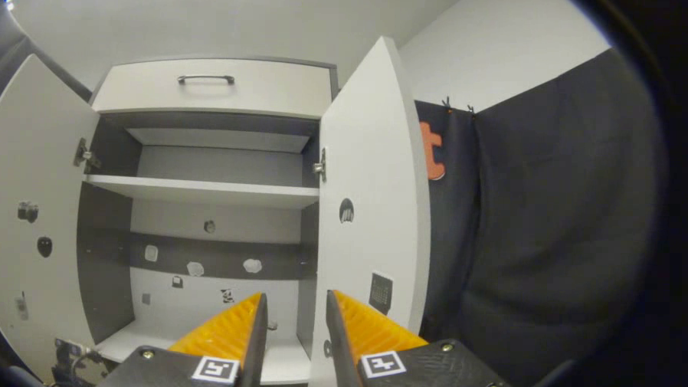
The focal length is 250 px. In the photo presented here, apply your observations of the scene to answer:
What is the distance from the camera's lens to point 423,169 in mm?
196

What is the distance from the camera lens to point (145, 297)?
48.4cm

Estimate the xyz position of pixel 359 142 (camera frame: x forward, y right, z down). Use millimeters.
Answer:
(293, 21, -70)

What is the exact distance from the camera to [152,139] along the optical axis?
51.3cm

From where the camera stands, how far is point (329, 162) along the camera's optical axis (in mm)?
406

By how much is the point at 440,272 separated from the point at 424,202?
790 millimetres

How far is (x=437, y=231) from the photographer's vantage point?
877 mm

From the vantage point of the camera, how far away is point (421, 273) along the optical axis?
17.9cm

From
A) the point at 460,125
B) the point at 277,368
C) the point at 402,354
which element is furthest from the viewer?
the point at 460,125

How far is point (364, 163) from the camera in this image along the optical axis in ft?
0.925

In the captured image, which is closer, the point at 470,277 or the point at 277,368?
the point at 277,368

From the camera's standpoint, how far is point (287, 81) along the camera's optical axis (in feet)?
1.488

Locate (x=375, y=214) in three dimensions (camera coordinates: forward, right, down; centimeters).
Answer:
(25.0, 3.2, 2.4)

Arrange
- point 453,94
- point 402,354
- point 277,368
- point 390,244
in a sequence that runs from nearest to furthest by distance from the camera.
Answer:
1. point 402,354
2. point 390,244
3. point 277,368
4. point 453,94

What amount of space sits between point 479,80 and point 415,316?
1.555 m

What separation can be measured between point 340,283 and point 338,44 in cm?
236.2

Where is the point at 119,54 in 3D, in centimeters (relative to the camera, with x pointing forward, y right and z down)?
(118.5, -198.2, -154.6)

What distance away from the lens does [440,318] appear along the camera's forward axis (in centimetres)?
80.8

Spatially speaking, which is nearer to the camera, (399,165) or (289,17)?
(399,165)

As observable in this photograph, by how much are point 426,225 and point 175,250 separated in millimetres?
668

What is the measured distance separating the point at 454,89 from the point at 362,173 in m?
1.521

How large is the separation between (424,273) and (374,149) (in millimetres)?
150

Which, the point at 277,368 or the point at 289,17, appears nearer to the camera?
the point at 277,368
